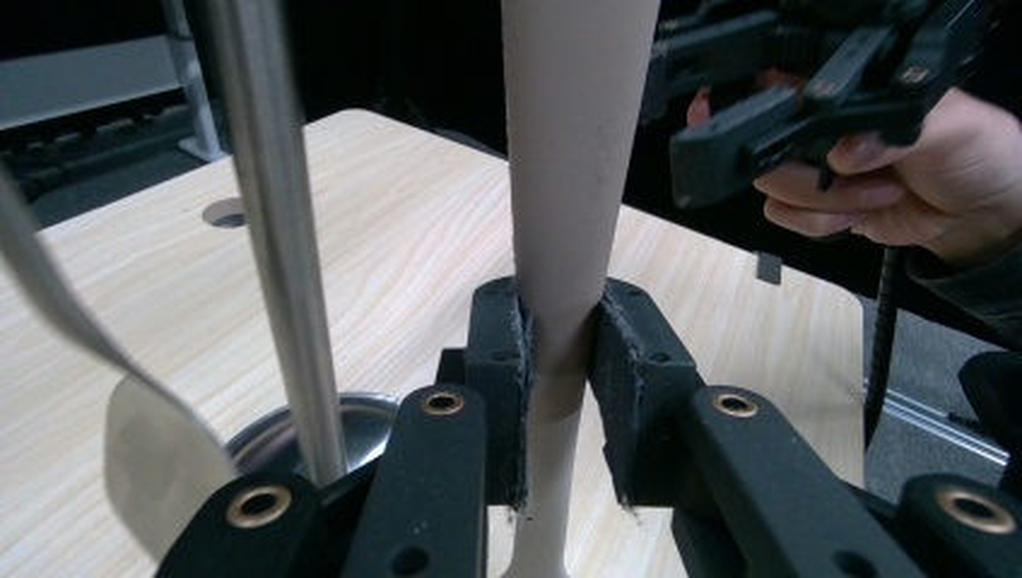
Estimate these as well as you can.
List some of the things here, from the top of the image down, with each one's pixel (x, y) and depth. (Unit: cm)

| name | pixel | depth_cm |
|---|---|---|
| metal rod | [263, 114] | 12.7 |
| metal rod | [914, 413] | 128.1 |
| metal bowl | [268, 444] | 28.8 |

